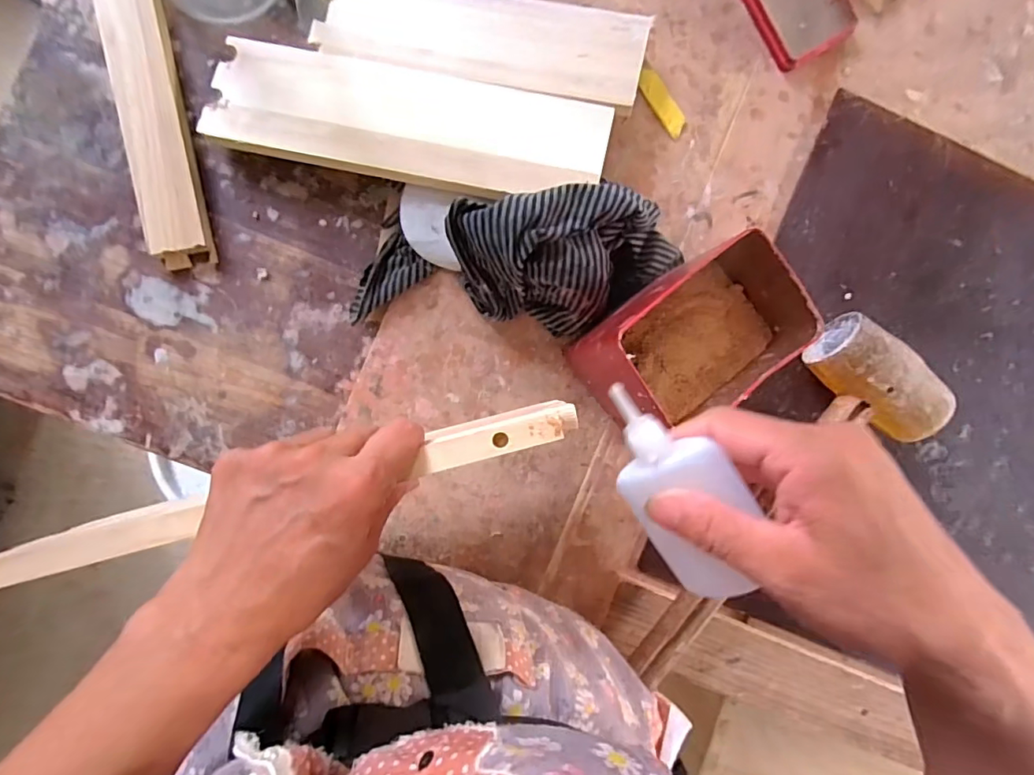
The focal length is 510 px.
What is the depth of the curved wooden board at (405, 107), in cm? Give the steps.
Edges: (212, 86), (603, 164)
Physical size ≈ 32.4 cm
Size in the image = sqrt((603 - 212)^2 + (164 - 86)^2) = 399 px
Distance = focal length * physical size / size in the image = 510 * 32.4 / 399 = 41.4 cm
